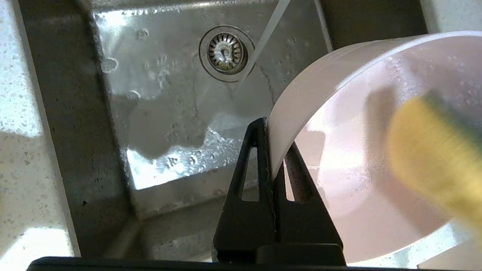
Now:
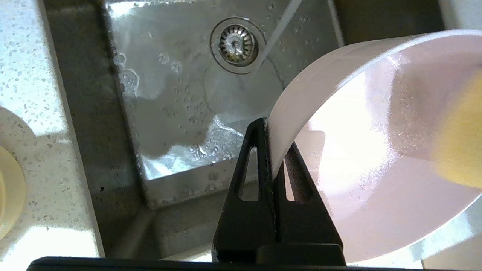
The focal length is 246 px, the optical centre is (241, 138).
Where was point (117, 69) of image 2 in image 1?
[104, 77]
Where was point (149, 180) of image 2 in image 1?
[138, 190]
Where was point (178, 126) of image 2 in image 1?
[167, 134]
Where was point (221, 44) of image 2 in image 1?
[210, 52]
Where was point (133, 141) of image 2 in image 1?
[122, 150]
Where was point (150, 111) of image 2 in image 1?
[139, 120]
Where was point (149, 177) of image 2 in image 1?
[137, 187]
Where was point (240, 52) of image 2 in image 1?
[229, 60]
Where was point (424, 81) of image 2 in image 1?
[398, 99]
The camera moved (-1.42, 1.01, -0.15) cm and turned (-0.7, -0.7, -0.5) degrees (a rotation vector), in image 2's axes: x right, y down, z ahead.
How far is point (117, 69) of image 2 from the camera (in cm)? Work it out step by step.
Same point in image 1: (104, 77)
Lens distortion: small
Without the rotation = (104, 77) rotated by (0.7, 0.7, 0.5) degrees = (108, 73)
Shift in x = 108 - 117 = -9 px, too small to triangulate
Depth by eye ~ 44.8 cm
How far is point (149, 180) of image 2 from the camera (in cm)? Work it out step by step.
Same point in image 1: (138, 190)
Lens distortion: small
Without the rotation = (138, 190) rotated by (0.7, 0.7, 0.5) degrees = (141, 186)
Shift in x = 141 - 149 = -8 px, too small to triangulate
Depth by eye ~ 44.2 cm
